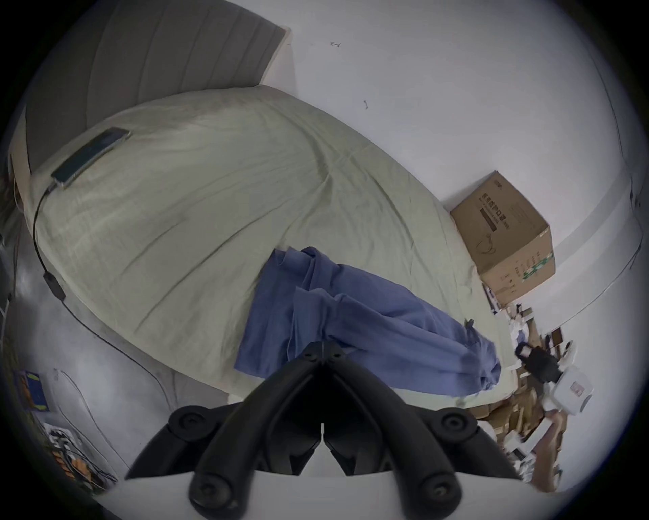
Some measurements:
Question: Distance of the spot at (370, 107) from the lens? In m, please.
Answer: 0.817 m

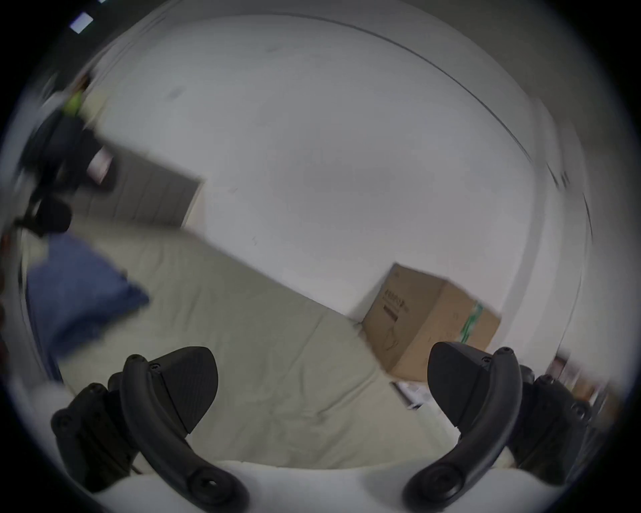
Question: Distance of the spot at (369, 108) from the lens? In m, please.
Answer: 1.154 m

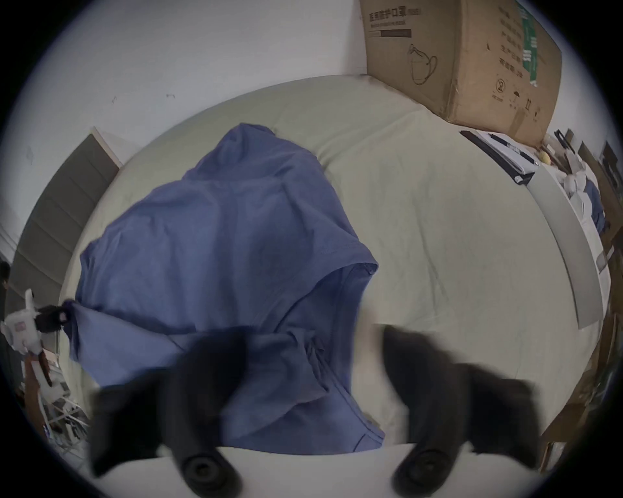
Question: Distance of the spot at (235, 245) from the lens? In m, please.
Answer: 0.161 m

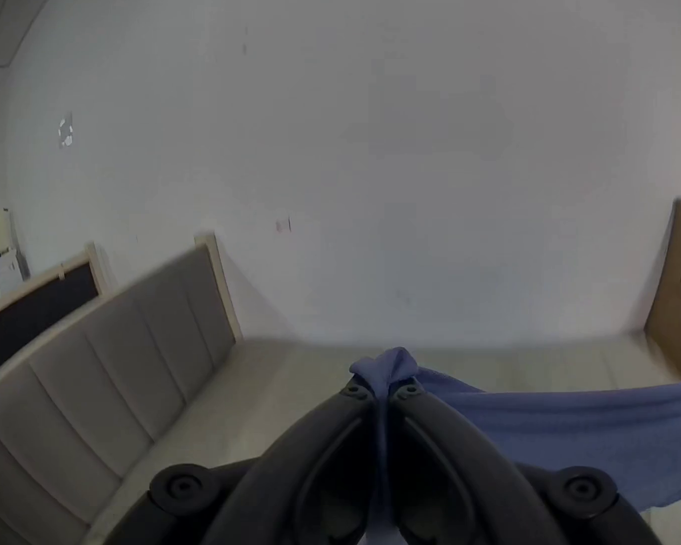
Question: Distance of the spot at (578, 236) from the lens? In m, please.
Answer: 0.573 m

